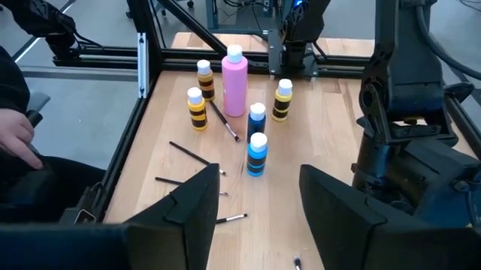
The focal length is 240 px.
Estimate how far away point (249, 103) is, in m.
0.58
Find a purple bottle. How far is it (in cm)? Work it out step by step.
Location: (234, 61)
Edges: (222, 81), (246, 81)
Size in pixels = 246 - 222 = 24 px
Physical size: about 4.7 cm
Distance = focal length * physical size / size in pixels = 240 * 4.7 / 24 = 47.0 cm
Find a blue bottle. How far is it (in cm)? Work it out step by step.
Location: (258, 145)
Edges: (248, 154), (266, 155)
Size in pixels = sqrt((266 - 248)^2 + (155 - 154)^2) = 18 px
Physical size: about 3.1 cm
Distance = focal length * physical size / size in pixels = 240 * 3.1 / 18 = 41.3 cm
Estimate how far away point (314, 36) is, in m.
0.54
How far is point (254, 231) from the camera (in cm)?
40.6
